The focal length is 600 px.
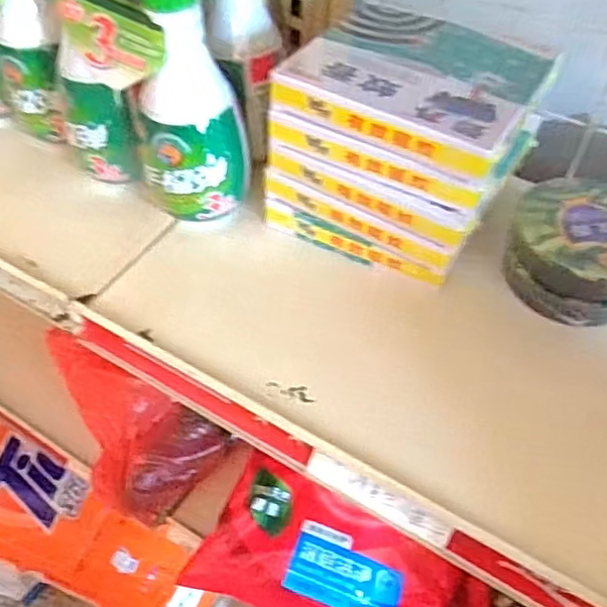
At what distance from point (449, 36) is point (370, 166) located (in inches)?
4.50

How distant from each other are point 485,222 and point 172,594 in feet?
2.89

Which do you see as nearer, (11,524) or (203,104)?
(203,104)

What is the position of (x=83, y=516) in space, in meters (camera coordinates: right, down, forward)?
(-0.364, 0.352, 0.996)

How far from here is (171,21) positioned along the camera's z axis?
13.97 inches

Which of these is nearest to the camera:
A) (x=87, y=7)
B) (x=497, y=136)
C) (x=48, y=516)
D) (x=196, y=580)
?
(x=497, y=136)

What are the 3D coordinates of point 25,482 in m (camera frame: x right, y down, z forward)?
(-0.457, 0.295, 0.993)

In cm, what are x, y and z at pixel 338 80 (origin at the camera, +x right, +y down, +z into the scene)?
(2.1, -13.4, 36.2)

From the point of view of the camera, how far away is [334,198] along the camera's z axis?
405 millimetres

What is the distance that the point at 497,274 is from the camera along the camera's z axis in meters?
0.44

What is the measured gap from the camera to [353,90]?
35.7 centimetres

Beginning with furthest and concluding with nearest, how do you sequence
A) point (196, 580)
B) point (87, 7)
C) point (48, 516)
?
point (48, 516) > point (196, 580) > point (87, 7)

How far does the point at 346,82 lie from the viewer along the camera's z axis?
361 millimetres

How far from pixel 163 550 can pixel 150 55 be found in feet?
2.87

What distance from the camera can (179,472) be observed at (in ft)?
2.27

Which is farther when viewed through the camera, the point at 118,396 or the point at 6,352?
the point at 6,352

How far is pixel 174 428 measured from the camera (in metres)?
0.70

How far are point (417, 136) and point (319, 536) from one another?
45.8cm

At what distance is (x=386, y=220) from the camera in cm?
38.8

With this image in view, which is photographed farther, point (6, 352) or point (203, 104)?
point (6, 352)

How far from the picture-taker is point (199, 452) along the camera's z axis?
70.7 cm

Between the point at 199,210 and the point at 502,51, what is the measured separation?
0.23 m

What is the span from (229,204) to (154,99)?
0.307ft
